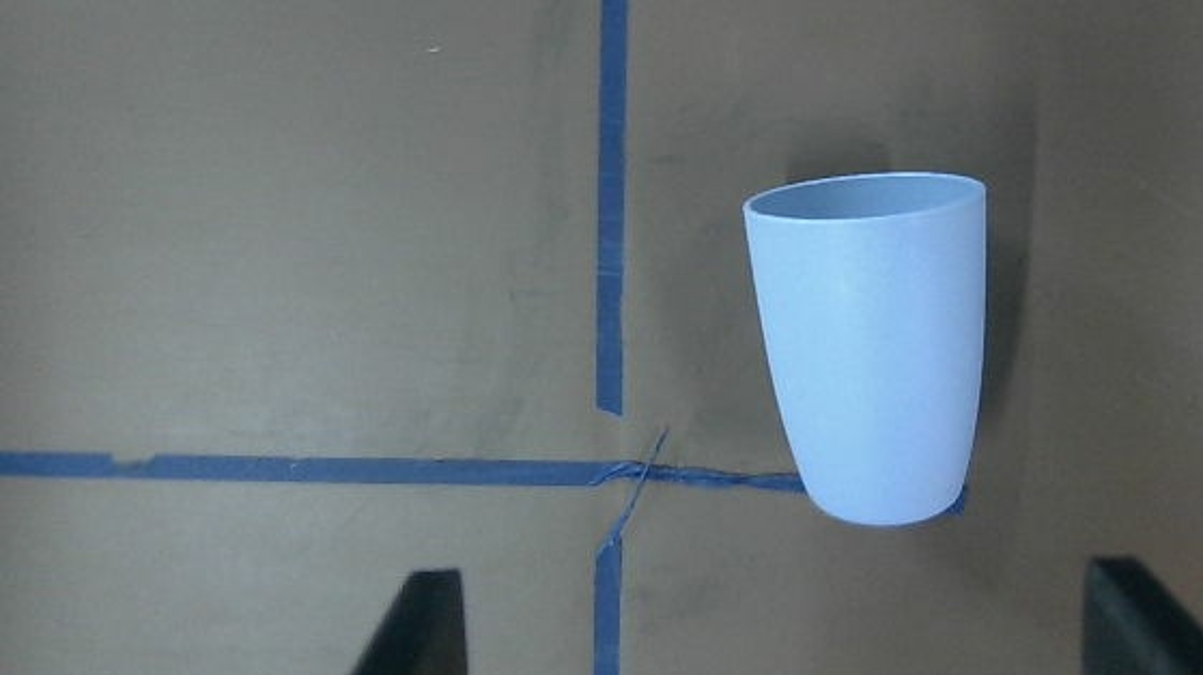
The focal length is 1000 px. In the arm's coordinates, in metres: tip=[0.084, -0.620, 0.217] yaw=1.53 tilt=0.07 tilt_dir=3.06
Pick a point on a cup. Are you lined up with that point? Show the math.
Cup: pixel (868, 261)
Spot straight below the gripper: (729, 361)
Error right in the picture: about 0.040 m
Error up in the picture: about 0.042 m
Picture right, in the arm's axes = (cos(yaw), sin(yaw)) = (cos(1.53), sin(1.53)) = (0.041, 0.999)
Picture up, in the arm's axes = (-sin(yaw), cos(yaw)) = (-0.999, 0.041)
Move = error right * picture right + error up * picture up = 0.040 * (0.041, 0.999) + 0.042 * (-0.999, 0.041) = (-0.040, 0.042) m
New position = tip + move = (0.084, -0.620) + (-0.040, 0.042) = (0.044, -0.578) m
Length of the move = sqrt((-0.040)^2 + 0.042^2) = 0.058 m
Lined up (within 0.02 m)? 0.058 >= 0.02, so no
